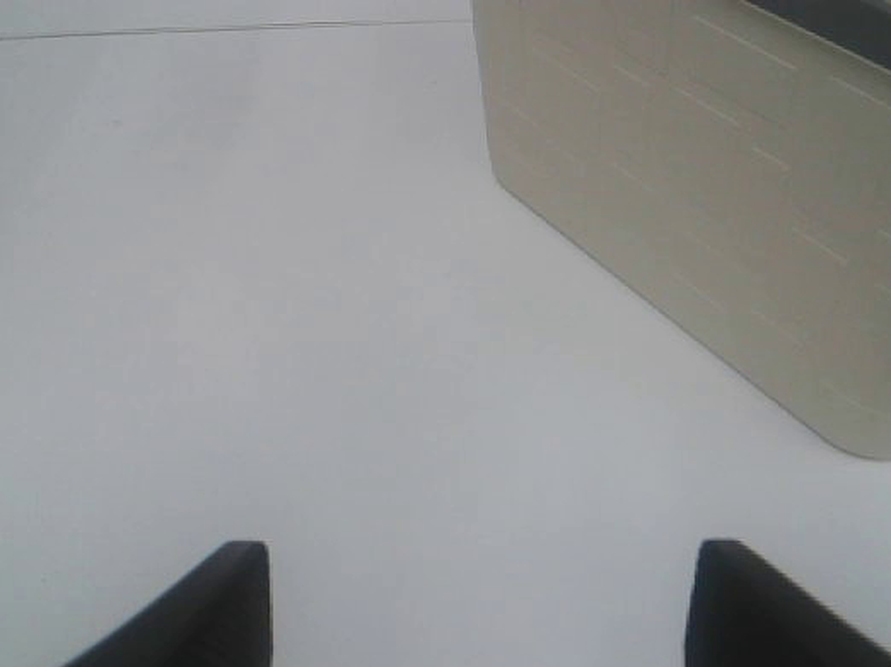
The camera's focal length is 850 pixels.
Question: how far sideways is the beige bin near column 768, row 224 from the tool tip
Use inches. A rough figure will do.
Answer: right 5 inches

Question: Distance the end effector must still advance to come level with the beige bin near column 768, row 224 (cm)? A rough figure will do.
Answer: 25 centimeters

